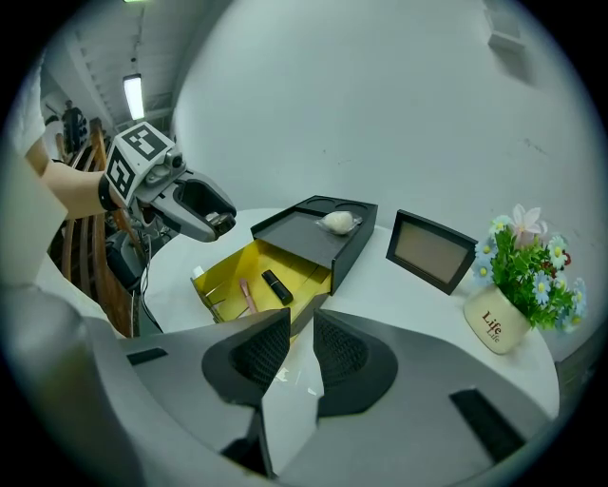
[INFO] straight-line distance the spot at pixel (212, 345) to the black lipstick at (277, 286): 18.1 centimetres
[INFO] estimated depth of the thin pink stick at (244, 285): 25.1 centimetres
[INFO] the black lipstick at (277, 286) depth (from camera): 22.6 centimetres
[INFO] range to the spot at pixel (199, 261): 35.0 centimetres
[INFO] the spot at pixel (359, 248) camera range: 29.4 centimetres
